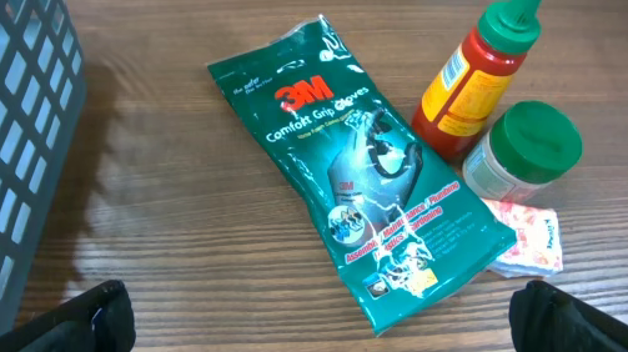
Is the small jar seen at <528, 150>'s width under 0.08 metres? Yes or no?
Answer:
Yes
longest dimension the small jar seen at <528, 150>
Answer:
~0.093 metres
